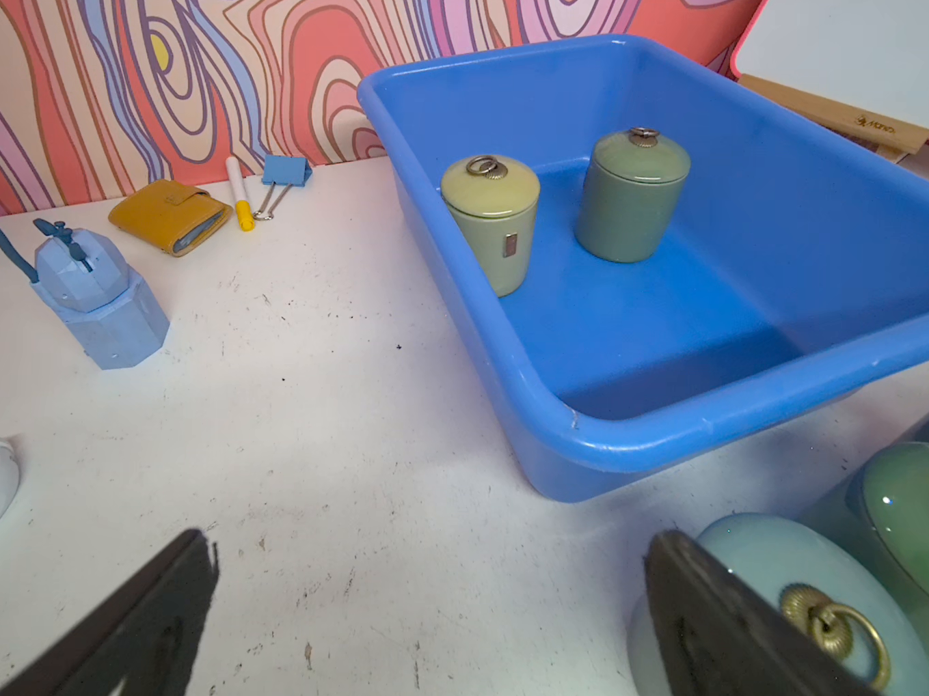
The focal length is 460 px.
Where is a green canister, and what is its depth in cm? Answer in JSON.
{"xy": [637, 171], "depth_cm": 37.5}
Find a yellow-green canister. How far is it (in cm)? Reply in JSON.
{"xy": [491, 186], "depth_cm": 34.8}
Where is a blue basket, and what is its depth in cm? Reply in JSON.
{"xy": [824, 271], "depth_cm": 34.0}
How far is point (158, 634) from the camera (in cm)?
8.1
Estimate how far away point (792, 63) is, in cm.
55.2
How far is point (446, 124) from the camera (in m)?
0.470
